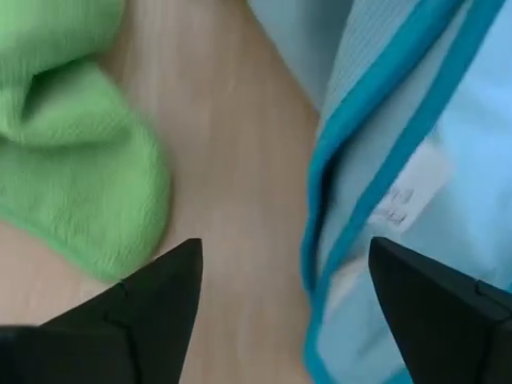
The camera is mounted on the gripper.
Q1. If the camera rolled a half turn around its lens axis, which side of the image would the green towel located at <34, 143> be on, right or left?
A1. right

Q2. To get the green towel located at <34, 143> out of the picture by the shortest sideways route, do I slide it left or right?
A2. left

